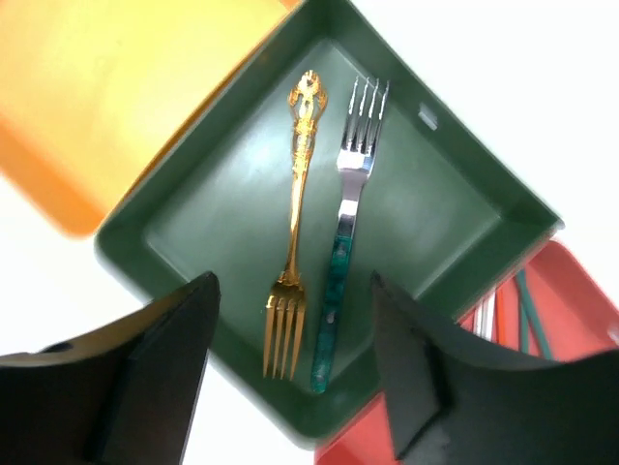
From this vantage point, how far off is the spot at pixel 360,21?
21 centimetres
In this picture, how far from the camera is the spot at pixel 444,267?
27 centimetres
Any idea how far the spot at pixel 572,133 is from the spot at pixel 572,295?
12 centimetres
Tell me the distance from the camera to the spot at pixel 572,133.
26 centimetres
how far between the spot at pixel 444,267 and the spot at pixel 49,293
30 centimetres
